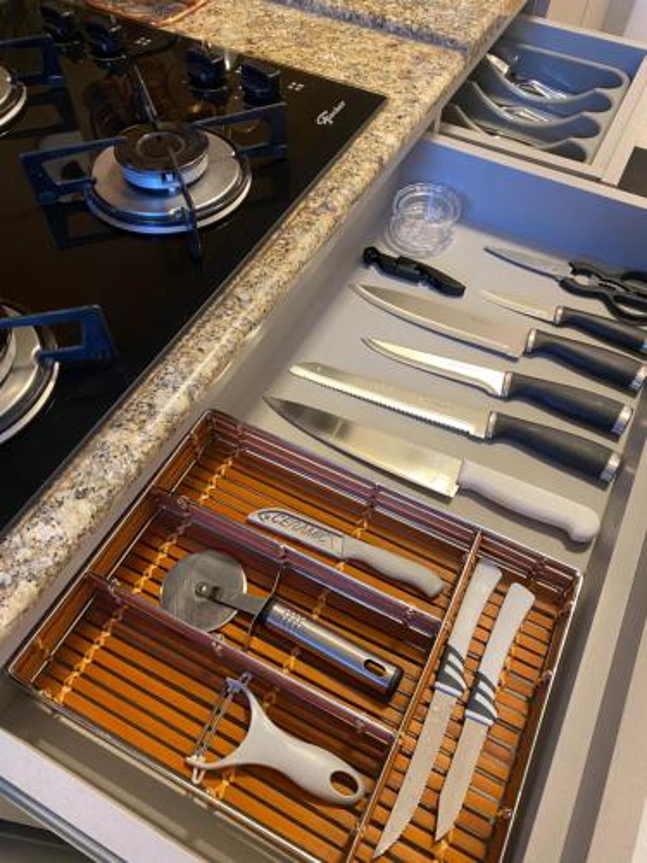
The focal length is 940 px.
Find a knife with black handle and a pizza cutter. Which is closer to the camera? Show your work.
Knife with black handle: at (518, 389), depth ≈ 89.8 cm
Pizza cutter: at (228, 596), depth ≈ 77.5 cm
Depths: 77.5 < 89.8
Closer to the camera: pizza cutter
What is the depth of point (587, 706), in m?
0.710
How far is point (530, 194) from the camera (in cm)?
100.9
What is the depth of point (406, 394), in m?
0.900
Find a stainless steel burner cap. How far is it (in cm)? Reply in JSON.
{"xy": [169, 202], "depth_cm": 79.8}
